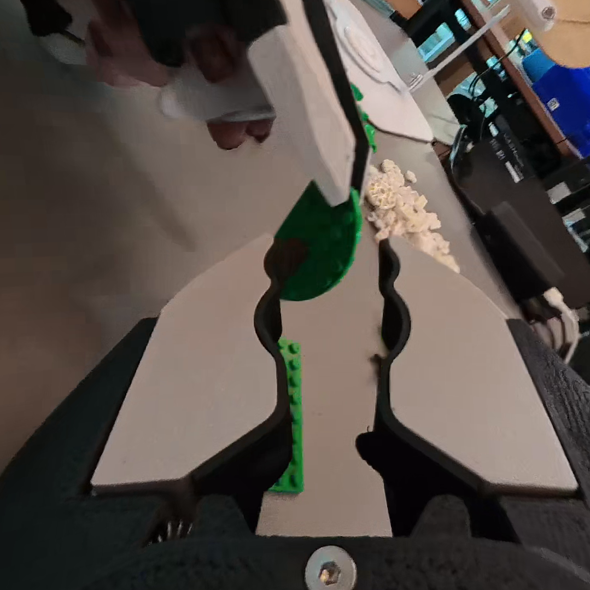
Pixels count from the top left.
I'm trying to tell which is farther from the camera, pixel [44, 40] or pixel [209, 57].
pixel [44, 40]
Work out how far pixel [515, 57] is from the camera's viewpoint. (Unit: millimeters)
1821 millimeters
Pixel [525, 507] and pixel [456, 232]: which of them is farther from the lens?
pixel [456, 232]
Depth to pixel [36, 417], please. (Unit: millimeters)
136 millimeters
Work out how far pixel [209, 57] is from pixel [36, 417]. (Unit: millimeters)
118 millimeters
